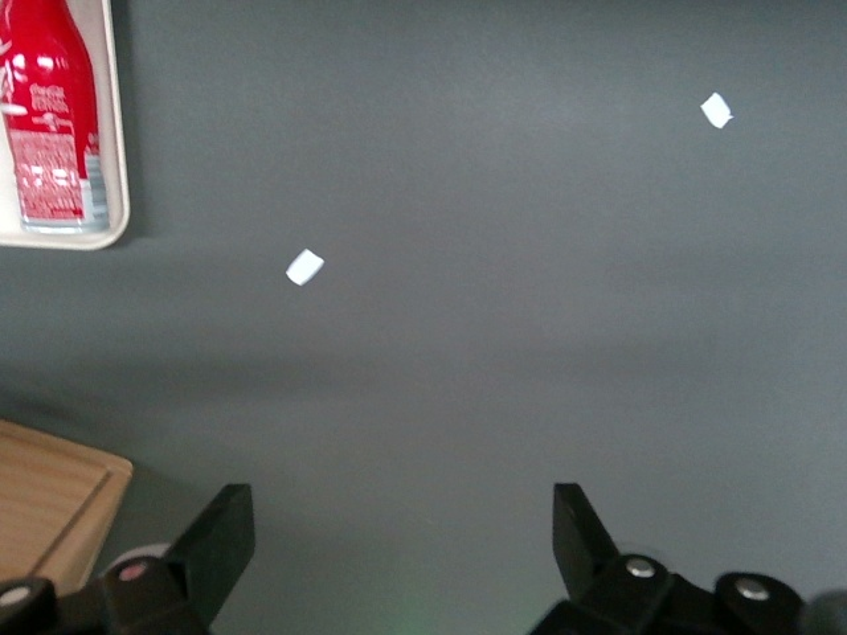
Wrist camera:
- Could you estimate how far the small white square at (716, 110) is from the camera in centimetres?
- 43.8 cm
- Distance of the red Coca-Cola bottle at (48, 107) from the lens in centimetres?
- 32.8 cm
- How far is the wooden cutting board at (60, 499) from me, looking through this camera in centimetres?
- 38.5 cm
